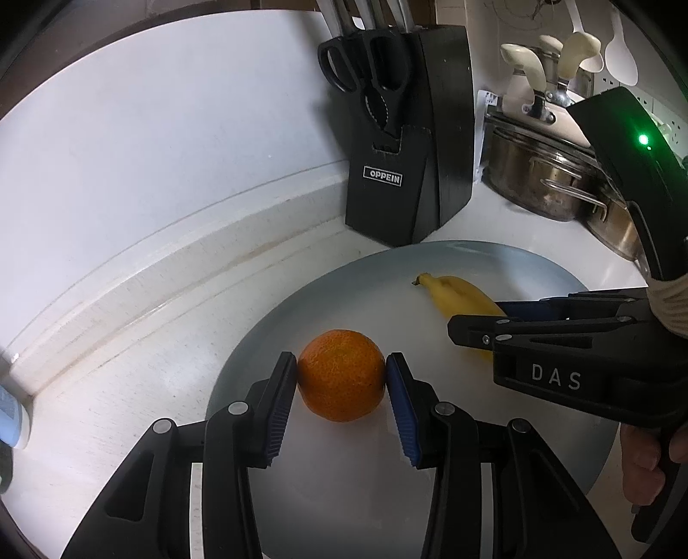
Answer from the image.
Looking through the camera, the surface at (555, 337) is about 70 millimetres away.
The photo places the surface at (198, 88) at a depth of 142 millimetres.
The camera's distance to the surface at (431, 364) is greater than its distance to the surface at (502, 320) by 47 millimetres.
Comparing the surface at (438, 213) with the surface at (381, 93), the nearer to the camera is the surface at (381, 93).
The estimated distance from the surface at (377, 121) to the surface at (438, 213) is 116 millimetres.
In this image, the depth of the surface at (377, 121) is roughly 186 millimetres.
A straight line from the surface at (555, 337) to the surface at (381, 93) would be 192 millimetres long.
